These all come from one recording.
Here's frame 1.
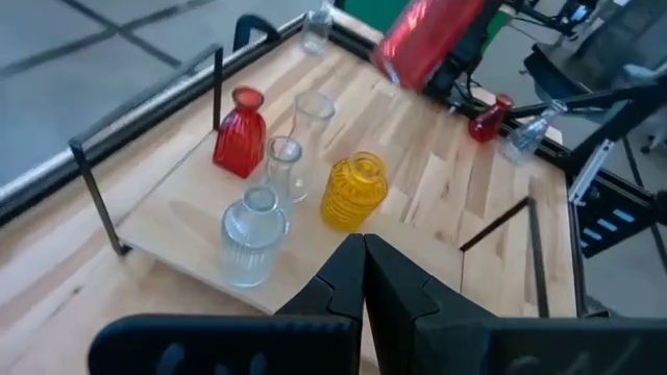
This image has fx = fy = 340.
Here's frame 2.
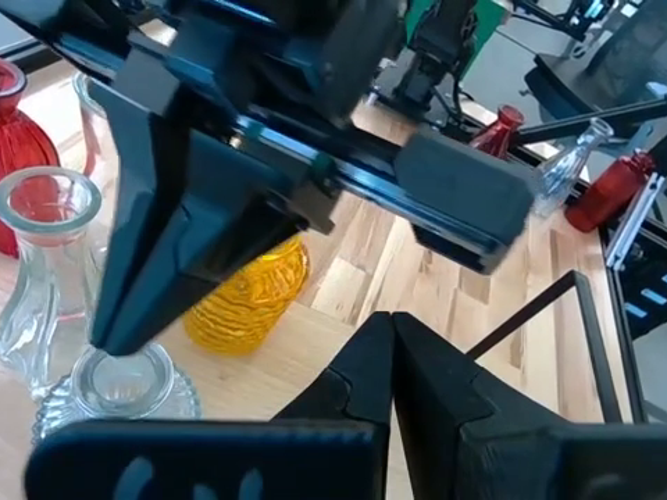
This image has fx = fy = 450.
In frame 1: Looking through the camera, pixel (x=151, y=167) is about 0.470 metres away.
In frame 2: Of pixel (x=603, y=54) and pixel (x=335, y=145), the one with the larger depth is pixel (x=603, y=54).
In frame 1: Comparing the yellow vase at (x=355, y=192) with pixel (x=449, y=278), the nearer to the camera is the yellow vase at (x=355, y=192).
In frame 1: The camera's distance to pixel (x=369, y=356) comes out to 0.360 metres.
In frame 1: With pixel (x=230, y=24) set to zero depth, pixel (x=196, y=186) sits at -1.912 metres.
